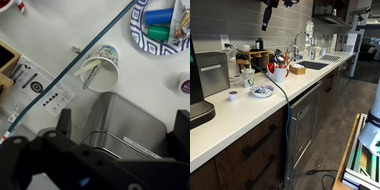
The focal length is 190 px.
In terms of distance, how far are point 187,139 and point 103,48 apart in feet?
1.200

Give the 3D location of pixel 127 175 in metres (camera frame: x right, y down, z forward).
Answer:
(0.012, 0.031, 0.075)

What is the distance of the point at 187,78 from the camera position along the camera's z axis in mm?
474

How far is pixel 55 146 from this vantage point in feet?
0.337

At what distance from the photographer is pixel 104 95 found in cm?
57.1

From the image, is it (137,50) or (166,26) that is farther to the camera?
(137,50)

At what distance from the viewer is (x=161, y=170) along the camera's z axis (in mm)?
90

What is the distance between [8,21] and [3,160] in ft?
1.681

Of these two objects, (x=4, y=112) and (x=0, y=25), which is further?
(x=4, y=112)

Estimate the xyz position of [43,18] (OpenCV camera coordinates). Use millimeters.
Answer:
(-132, -195, 486)

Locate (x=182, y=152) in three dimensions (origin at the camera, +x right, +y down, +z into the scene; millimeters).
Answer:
(230, 151, 520)

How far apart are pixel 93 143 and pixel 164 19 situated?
1.008 feet

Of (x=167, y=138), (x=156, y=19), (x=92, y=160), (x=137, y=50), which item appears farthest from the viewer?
(x=167, y=138)

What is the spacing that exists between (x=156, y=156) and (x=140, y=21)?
319 mm

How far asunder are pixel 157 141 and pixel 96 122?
6.86 inches

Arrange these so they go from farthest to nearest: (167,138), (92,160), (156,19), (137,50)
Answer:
(167,138)
(137,50)
(156,19)
(92,160)

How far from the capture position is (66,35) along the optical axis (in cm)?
50.1

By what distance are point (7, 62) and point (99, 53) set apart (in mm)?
297

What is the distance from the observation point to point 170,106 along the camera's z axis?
1.854 feet

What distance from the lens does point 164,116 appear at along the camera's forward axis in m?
0.585

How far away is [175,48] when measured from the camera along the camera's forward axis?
0.451 meters

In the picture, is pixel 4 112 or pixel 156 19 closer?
pixel 156 19

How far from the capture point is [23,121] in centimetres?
71.9
